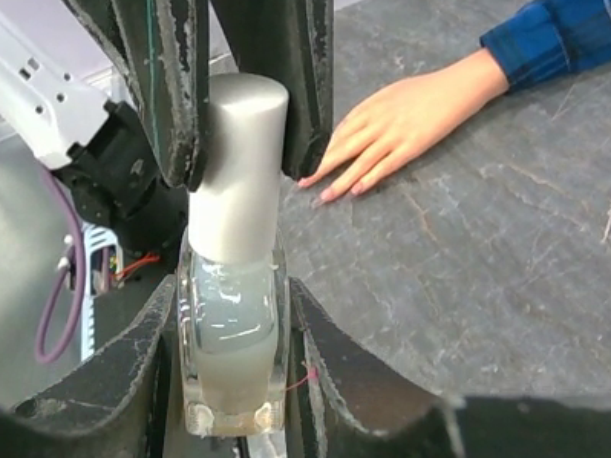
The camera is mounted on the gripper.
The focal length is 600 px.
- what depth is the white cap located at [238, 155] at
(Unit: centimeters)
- Looks like 9.5cm.
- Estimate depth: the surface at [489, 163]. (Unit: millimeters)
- Estimated at 524mm.
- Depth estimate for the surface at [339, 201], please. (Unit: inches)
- About 21.4in.
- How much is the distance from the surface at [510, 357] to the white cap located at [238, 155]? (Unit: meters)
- About 0.377m.
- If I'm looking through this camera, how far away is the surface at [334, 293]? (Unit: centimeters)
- I'd estimate 49.1cm.
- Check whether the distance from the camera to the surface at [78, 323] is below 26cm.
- No
